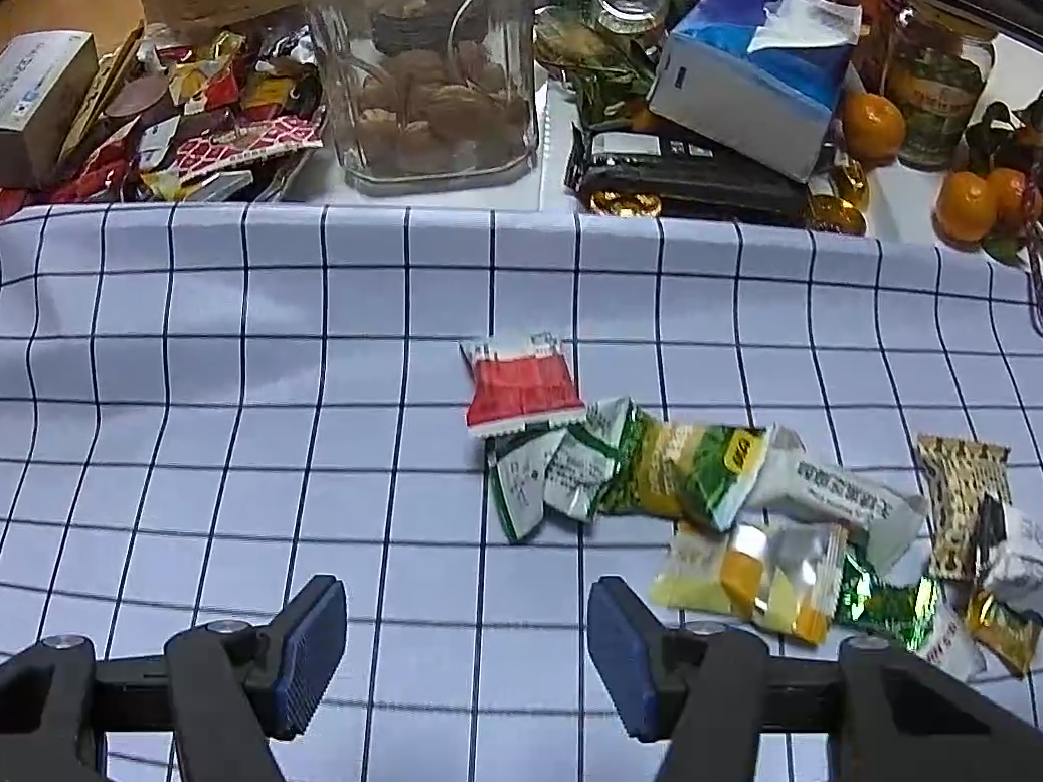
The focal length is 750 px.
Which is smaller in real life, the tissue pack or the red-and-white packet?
the red-and-white packet
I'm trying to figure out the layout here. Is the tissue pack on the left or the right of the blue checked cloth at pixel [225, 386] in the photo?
right
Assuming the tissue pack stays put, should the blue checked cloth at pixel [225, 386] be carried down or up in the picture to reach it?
up
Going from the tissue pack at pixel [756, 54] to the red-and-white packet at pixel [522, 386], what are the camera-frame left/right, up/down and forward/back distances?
left: 13.0 cm / down: 18.0 cm / back: 3.9 cm
